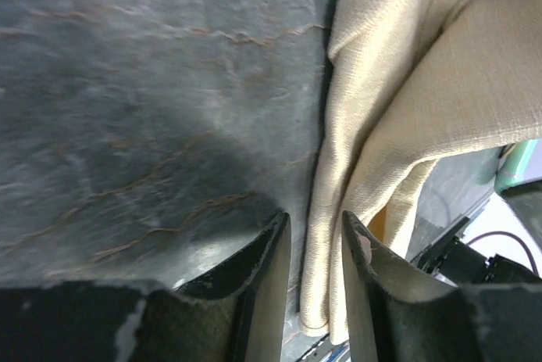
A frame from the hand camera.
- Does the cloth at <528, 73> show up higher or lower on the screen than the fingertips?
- In the photo, the cloth at <528, 73> appears higher than the fingertips.
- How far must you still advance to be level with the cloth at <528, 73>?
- 1.3 cm or so.
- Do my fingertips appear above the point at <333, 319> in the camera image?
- Yes.
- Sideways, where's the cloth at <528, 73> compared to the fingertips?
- For the cloth at <528, 73>: 7.0 cm to the right.
